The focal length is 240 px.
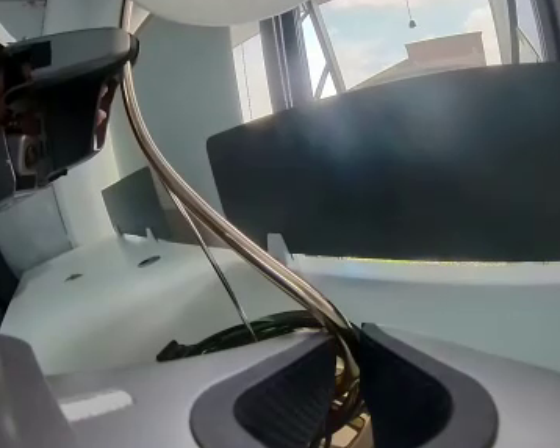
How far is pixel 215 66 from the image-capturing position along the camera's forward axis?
2.100ft

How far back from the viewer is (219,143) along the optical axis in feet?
1.428

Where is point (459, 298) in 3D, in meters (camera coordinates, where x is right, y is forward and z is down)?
(0.195, 0.208, 0.089)

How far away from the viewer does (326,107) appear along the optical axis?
11.00 inches

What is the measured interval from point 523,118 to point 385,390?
27.0cm

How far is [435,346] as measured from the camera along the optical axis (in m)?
0.065

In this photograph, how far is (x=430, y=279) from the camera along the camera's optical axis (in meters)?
0.258

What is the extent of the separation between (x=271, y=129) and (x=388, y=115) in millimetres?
179

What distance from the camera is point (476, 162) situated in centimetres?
18.8

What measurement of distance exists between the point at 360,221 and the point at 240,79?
60.0 centimetres

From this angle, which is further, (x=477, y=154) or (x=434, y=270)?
(x=434, y=270)

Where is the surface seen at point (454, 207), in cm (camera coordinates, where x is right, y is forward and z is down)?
(19.9, 22.2, -1.8)

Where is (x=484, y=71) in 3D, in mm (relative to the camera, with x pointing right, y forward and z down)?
(188, 147, -155)

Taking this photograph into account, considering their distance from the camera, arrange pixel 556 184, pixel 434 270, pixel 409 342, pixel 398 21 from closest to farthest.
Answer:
pixel 409 342 < pixel 556 184 < pixel 434 270 < pixel 398 21

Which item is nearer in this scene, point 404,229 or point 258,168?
point 404,229

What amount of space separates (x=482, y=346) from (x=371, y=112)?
27.6 centimetres

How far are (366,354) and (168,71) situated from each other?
103.6 centimetres

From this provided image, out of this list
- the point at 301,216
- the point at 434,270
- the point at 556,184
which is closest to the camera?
the point at 556,184

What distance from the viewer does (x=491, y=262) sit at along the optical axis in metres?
0.219

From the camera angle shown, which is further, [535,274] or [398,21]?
[398,21]

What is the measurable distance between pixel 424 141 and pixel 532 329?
0.230 m

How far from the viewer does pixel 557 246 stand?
0.497 ft

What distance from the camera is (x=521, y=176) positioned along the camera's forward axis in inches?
6.28
